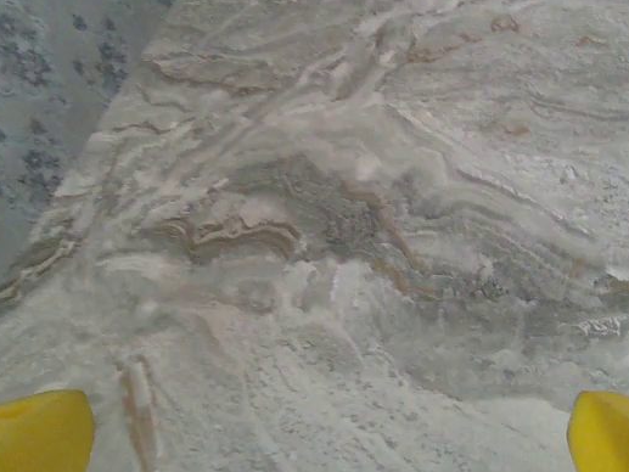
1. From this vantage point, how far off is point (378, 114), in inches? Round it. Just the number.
9
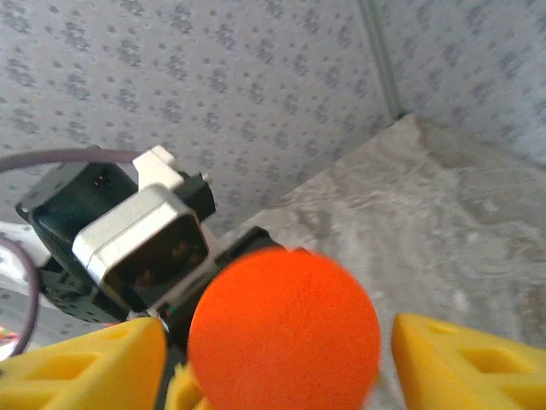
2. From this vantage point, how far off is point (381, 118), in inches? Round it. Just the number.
34
